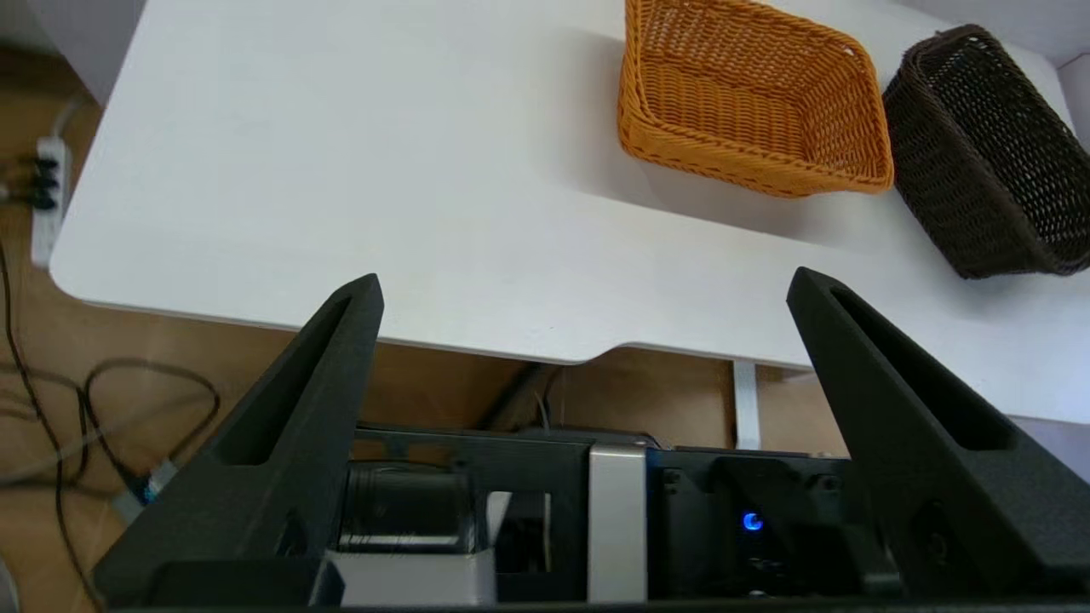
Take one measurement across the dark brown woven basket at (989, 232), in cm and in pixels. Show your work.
Actual span ≈ 20.7 cm
Edge pixels: (916, 217), (1057, 114)
Span in pixels = √((1057 - 916)² + (217 - 114)²) = 175 px
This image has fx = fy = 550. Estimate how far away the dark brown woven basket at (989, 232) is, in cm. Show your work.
Distance = focal length × actual span / span in pixels = 550 × 20.7 / 175 = 65.1 cm
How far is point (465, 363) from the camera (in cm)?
111.6
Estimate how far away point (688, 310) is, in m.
0.527
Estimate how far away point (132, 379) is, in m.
0.956
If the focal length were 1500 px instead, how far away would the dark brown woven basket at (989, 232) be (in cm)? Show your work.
Distance = focal length × actual span / span in pixels = 1500 × 20.7 / 175 = 177.4 cm
